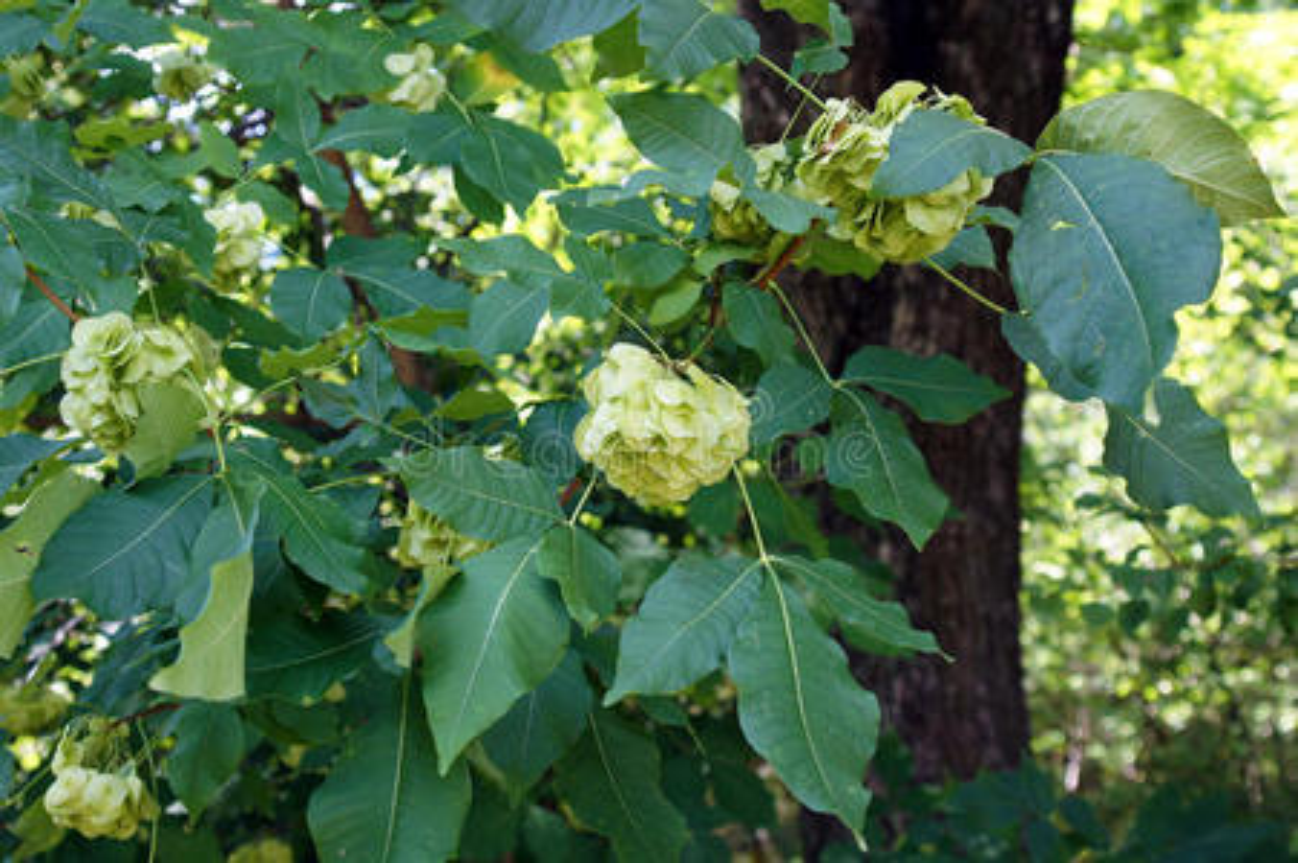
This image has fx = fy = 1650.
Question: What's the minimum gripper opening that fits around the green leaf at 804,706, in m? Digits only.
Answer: 0.042

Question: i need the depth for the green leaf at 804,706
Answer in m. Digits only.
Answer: 0.552

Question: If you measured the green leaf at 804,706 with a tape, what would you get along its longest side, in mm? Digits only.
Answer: 92

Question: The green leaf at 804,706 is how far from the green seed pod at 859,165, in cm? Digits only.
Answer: 19.2

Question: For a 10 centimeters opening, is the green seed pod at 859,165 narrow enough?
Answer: Yes.

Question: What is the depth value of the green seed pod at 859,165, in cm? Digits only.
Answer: 58.7

